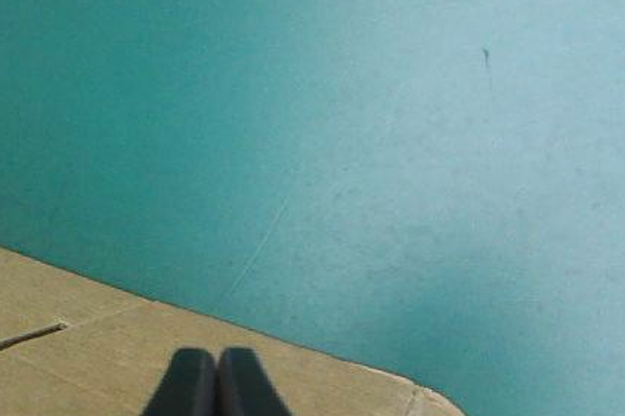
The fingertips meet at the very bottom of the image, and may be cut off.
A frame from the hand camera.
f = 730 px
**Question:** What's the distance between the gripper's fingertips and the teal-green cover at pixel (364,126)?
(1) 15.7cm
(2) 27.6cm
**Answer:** (1) 15.7cm

